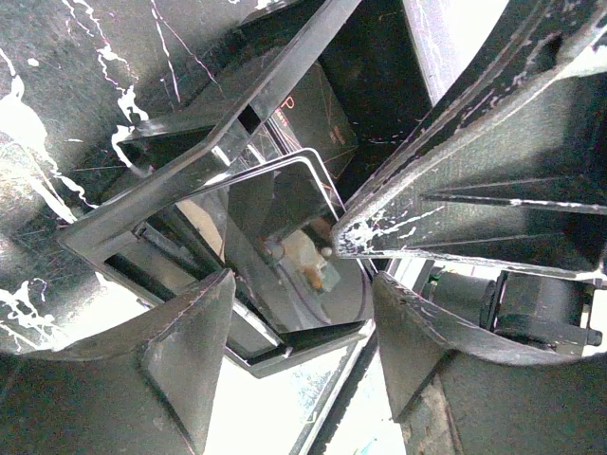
* **shallower of pixel (x=116, y=83) and pixel (x=147, y=210):** pixel (x=147, y=210)
* **range to pixel (x=19, y=283):** 137 mm
* **distance camera to pixel (x=240, y=128):** 109 mm
* **estimated depth of pixel (x=314, y=327):** 162 mm
